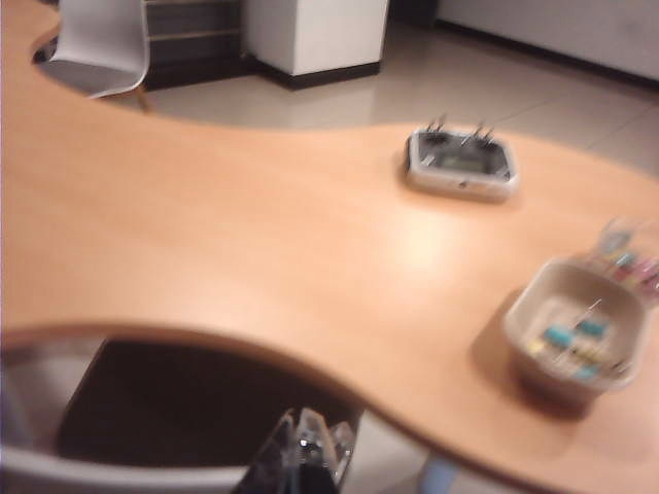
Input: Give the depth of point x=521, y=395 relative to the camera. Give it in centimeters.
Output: about 42.8 centimeters
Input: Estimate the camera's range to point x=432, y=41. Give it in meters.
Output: about 4.615 meters
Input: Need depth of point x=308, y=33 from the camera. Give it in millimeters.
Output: about 3244 millimeters
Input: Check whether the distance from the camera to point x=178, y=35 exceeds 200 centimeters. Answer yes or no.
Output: yes
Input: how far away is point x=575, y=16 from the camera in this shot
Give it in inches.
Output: about 162.0 inches
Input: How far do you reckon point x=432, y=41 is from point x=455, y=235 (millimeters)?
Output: about 4530 millimeters
